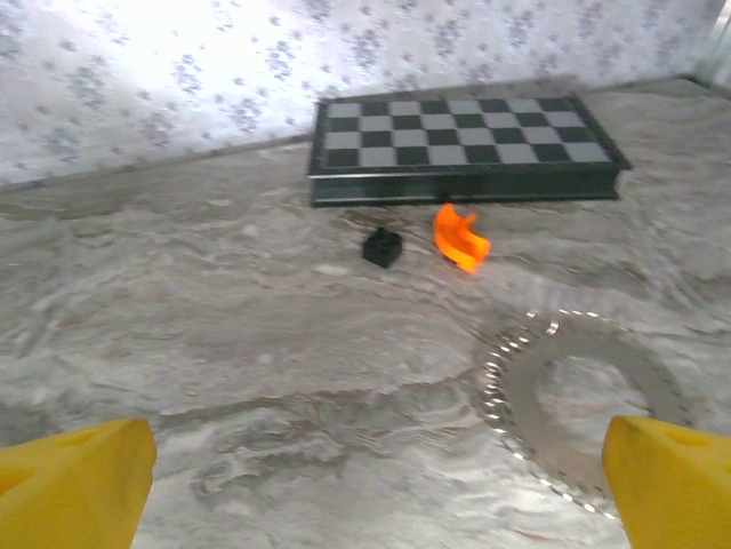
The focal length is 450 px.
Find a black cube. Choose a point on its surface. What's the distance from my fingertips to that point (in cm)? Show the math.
Where the fingertips would meet: pixel (377, 444), depth ≈ 9.3 cm
Black cube: pixel (380, 245), depth ≈ 43.6 cm
Ahead = object depth - fingertip depth = 43.6 - 9.3 = 34.3 cm
Right of the fingertips ≈ 0.8 cm
Down from the fingertips ≈ -6.4 cm
Total distance = √(ahead² + right² + down²) = √(34.3² + 0.8² + (-6.4)²) = 34.9 cm
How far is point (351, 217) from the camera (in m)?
0.50
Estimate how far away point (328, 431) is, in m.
0.33
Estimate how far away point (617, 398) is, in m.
0.34
